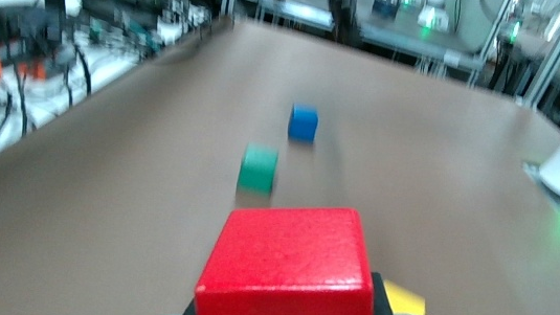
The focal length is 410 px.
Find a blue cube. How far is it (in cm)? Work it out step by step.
Position in the image: (301, 130)
Edge pixels: (300, 140), (307, 106)
Apparent span = sqrt((307 - 300)^2 + (140 - 106)^2) = 35 px
True span: about 6.5 cm
Depth = focal length * true span / apparent span = 410 * 6.5 / 35 = 76.1 cm
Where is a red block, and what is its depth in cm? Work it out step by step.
Position in the image: (284, 298)
Edge pixels: (195, 298), (372, 298)
Apparent span = 372 - 195 = 177 px
True span: about 4.9 cm
Depth = focal length * true span / apparent span = 410 * 4.9 / 177 = 11.4 cm
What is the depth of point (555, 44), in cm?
147.0
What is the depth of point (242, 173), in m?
0.580
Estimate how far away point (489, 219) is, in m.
0.713
